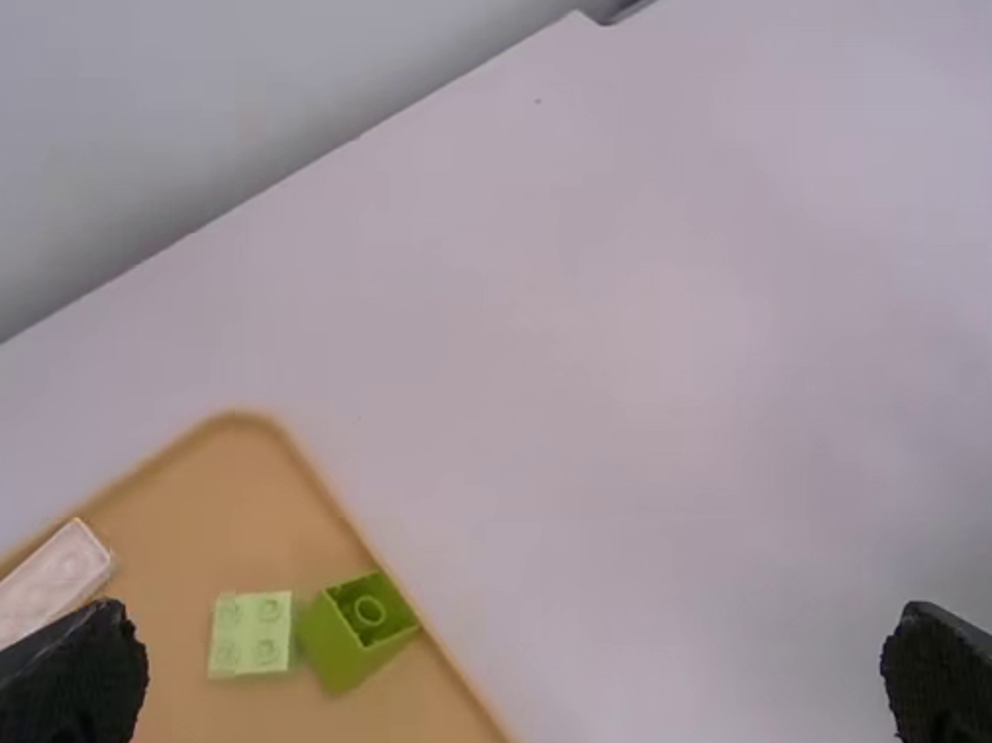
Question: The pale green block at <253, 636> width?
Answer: 3.4 centimetres.

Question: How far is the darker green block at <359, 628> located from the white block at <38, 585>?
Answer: 15.2 centimetres.

